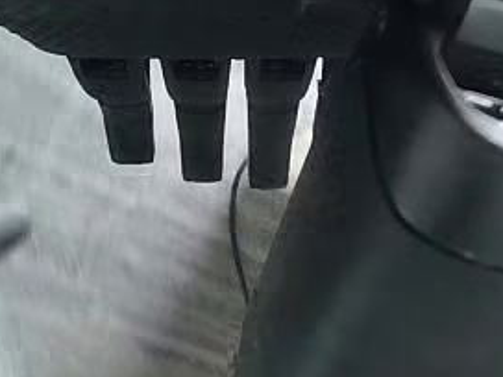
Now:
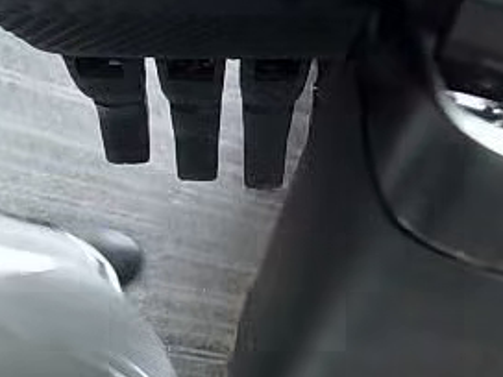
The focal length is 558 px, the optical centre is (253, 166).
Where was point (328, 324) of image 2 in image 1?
on the gripper
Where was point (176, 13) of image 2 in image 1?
on the gripper
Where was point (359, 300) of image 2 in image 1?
on the gripper
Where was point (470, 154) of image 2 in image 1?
on the gripper
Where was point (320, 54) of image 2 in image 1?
on the gripper
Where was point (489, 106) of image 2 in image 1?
on the gripper
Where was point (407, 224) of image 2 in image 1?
on the gripper
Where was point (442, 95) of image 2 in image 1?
on the gripper
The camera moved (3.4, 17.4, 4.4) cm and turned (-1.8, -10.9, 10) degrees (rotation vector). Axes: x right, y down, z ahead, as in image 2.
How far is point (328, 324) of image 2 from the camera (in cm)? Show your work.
Same point in image 1: it moves with the camera, so can't triangulate
Depth ~ 6.5 cm
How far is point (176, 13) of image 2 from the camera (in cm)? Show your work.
Same point in image 1: it moves with the camera, so can't triangulate
Depth ~ 6.6 cm
